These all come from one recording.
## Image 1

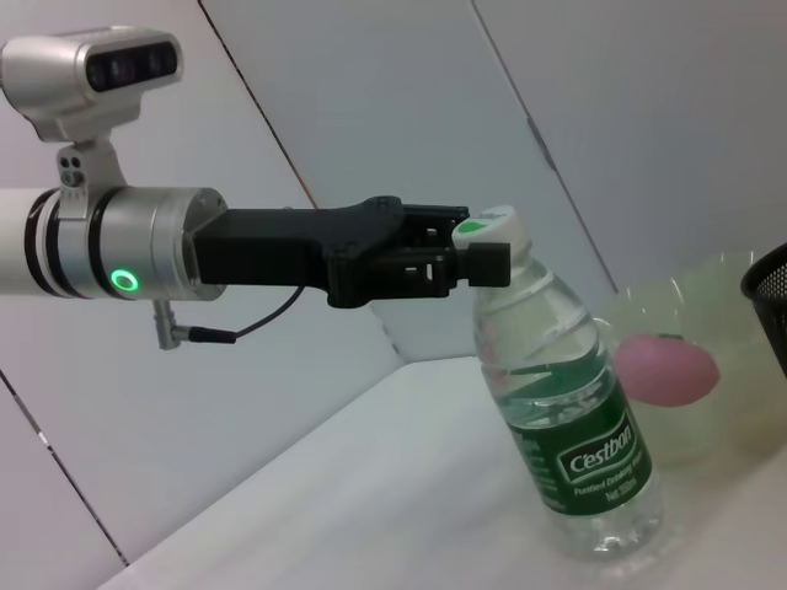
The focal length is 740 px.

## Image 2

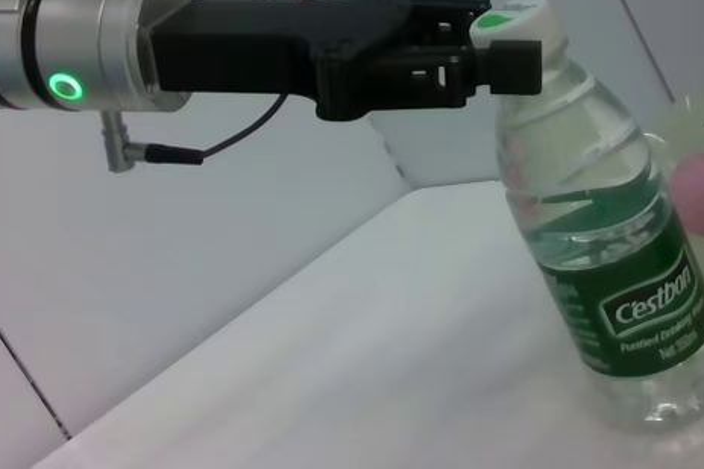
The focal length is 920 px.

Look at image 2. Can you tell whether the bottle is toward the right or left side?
Right
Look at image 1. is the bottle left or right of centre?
Right
